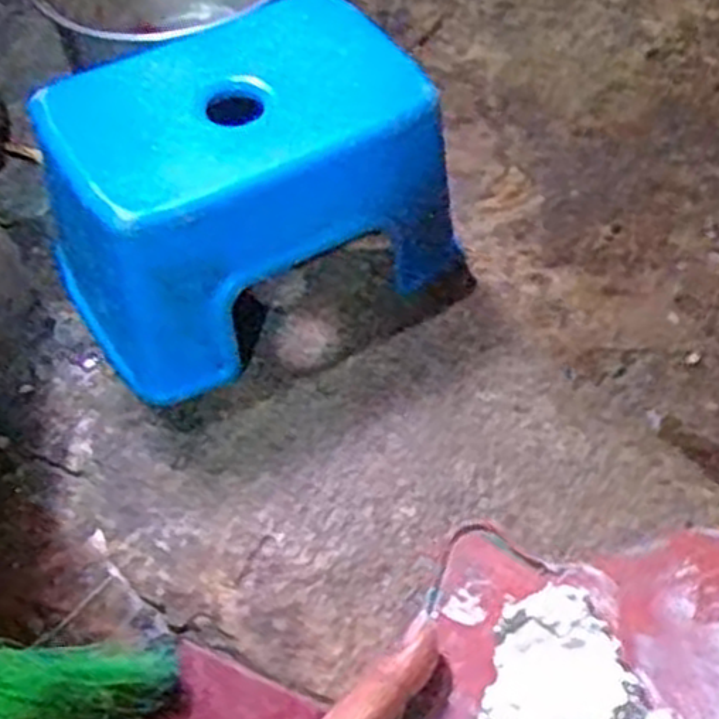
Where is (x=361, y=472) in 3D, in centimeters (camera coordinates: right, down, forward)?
(0.1, 7.7, 70.7)

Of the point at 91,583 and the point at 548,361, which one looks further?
the point at 548,361

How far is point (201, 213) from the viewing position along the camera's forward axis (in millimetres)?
684

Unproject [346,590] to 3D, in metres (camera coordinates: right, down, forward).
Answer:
(-0.009, 0.149, 0.665)

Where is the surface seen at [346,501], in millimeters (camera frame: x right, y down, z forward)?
(-9, 96, 696)

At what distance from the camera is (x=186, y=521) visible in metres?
0.69

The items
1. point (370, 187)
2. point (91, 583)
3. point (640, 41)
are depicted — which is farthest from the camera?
point (640, 41)

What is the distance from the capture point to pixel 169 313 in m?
0.71

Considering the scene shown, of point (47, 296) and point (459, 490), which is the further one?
point (47, 296)

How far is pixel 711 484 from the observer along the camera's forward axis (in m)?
0.71

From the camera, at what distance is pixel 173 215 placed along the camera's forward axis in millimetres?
673

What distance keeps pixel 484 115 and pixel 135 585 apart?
504 millimetres

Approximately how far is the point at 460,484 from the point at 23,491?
0.30m

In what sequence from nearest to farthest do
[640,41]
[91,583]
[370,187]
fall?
[91,583]
[370,187]
[640,41]

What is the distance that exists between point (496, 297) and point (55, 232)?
0.33 metres

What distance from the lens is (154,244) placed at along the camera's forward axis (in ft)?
2.23

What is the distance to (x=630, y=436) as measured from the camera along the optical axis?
729 mm

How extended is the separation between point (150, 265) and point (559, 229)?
33.8cm

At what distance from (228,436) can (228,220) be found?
0.490 ft

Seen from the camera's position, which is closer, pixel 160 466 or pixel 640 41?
pixel 160 466

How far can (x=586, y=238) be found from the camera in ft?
2.75

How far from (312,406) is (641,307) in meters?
0.27

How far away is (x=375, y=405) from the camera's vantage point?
0.74m
